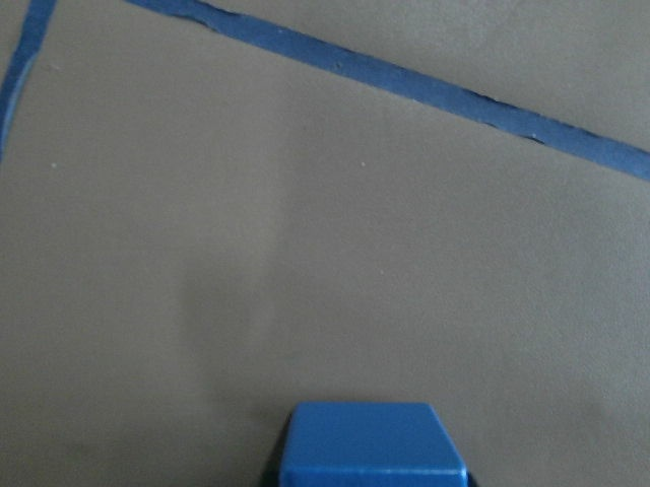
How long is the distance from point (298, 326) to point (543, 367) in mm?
94

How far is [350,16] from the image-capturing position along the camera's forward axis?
176 mm

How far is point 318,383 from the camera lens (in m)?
0.179

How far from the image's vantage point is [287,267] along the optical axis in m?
0.178

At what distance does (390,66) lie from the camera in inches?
6.93

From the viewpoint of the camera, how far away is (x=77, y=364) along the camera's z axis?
18.0 cm

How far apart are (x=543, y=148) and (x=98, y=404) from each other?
0.195 metres

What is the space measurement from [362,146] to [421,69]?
3.6cm

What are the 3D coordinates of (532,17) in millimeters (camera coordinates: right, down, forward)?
(77, -84, 175)

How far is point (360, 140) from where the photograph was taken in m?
0.177

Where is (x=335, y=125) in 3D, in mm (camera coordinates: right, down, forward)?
(4, -44, 177)

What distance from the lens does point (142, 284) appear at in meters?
0.179

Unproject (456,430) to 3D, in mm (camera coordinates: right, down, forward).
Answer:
(49, 72, 178)

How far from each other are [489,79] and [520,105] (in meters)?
0.015

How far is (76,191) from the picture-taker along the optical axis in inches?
7.05

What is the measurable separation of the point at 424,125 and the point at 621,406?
0.129m

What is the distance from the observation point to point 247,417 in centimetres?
17.9

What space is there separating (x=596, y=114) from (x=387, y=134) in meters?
0.078
